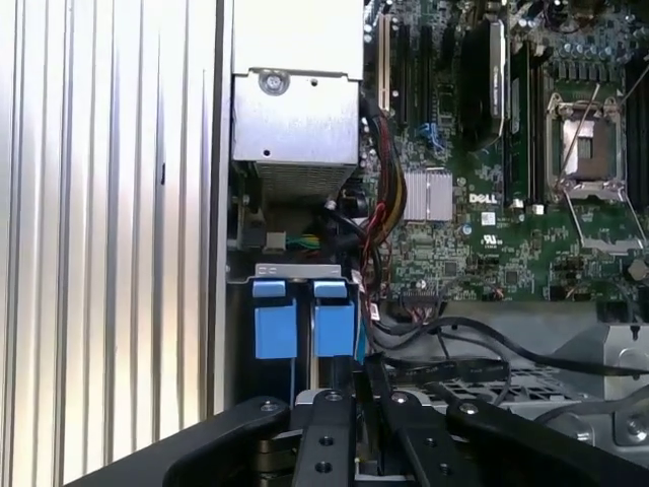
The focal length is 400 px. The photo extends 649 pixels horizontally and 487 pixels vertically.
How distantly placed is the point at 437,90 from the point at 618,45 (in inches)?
7.46

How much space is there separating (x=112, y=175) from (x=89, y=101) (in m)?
0.065

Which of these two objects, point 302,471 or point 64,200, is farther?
point 64,200

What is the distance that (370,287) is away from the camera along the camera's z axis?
0.317m

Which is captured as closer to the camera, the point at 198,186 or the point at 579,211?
the point at 198,186

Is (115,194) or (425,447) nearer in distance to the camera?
(425,447)

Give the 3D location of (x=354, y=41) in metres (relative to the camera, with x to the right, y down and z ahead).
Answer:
(0.015, -0.105, 0.201)

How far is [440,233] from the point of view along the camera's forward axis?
1.175 feet

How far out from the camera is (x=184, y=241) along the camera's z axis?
1.133ft

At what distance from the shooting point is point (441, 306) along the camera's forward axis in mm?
365

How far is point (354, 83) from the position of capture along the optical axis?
0.202 m

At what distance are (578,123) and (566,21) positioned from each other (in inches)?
3.78

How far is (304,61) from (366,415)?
164 mm

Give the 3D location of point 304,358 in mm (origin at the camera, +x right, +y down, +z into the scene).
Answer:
(-11, 61, 223)

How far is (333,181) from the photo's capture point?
0.791 feet

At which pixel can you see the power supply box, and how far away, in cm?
(294, 112), 19.8 cm

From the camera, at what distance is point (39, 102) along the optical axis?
33.3 cm

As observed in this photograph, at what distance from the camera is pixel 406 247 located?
1.156 feet
